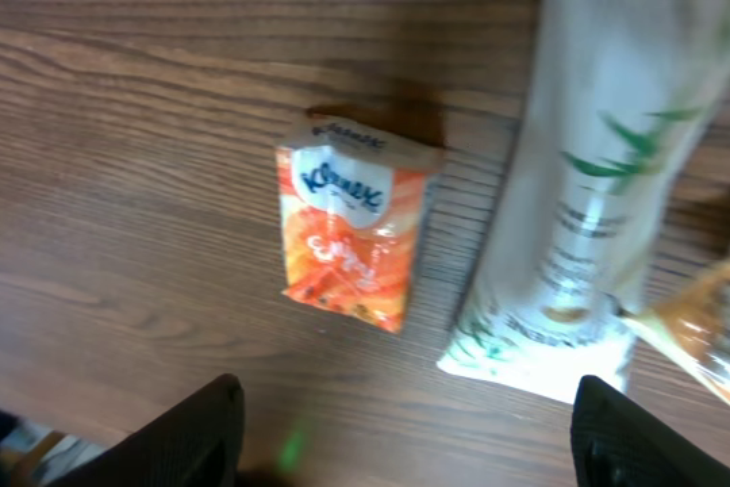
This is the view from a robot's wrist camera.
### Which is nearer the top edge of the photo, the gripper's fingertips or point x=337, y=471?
the gripper's fingertips

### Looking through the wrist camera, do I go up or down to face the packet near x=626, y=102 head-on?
up

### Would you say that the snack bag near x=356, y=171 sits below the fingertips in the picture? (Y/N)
N

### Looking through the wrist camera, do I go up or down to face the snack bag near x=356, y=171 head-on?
up

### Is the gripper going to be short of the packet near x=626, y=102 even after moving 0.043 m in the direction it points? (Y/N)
N

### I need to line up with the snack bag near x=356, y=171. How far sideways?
0.014 m left

